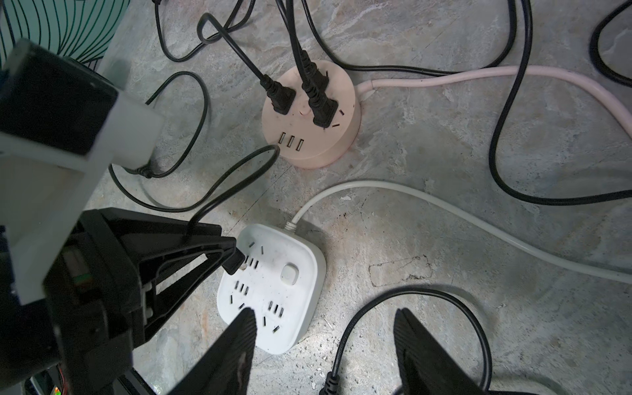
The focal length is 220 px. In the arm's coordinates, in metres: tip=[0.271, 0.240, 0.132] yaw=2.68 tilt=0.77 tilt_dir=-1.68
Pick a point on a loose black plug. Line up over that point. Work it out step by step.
Loose black plug: at (328, 381)
Spot straight below the gripper: (364, 285)
Gap right in the picture ≈ -0.031 m
Gap up in the picture ≈ -0.072 m
Picture right, in the arm's axes = (cos(yaw), sin(yaw)) = (cos(2.68), sin(2.68)) = (-0.895, 0.445)
Picture up, in the arm's axes = (-sin(yaw), cos(yaw)) = (-0.445, -0.895)
Move = gap right * picture right + gap up * picture up = -0.031 * (-0.895, 0.445) + (-0.072) * (-0.445, -0.895) = (0.060, 0.051) m
Goal = tip + move = (0.271, 0.240) + (0.060, 0.051) = (0.331, 0.291) m
Distance to move = sqrt(0.060^2 + 0.051^2) = 0.079 m
Lined up before the move (within 0.02 m)? 0.079 >= 0.02, so no
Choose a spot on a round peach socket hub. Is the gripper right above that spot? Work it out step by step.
Round peach socket hub: at (341, 143)
Spot straight below the gripper: (364, 285)
Gap right in the picture ≈ -0.014 m
Gap up in the picture ≈ 0.129 m
Picture right, in the arm's axes = (cos(yaw), sin(yaw)) = (cos(2.68), sin(2.68)) = (-0.895, 0.445)
Picture up, in the arm's axes = (-sin(yaw), cos(yaw)) = (-0.445, -0.895)
Move = gap right * picture right + gap up * picture up = -0.014 * (-0.895, 0.445) + 0.129 * (-0.445, -0.895) = (-0.045, -0.122) m
Goal = tip + move = (0.271, 0.240) + (-0.045, -0.122) = (0.226, 0.118) m
Distance to move = sqrt((-0.045)^2 + (-0.122)^2) = 0.130 m
Lined up (within 0.02 m)? 0.130 >= 0.02, so no
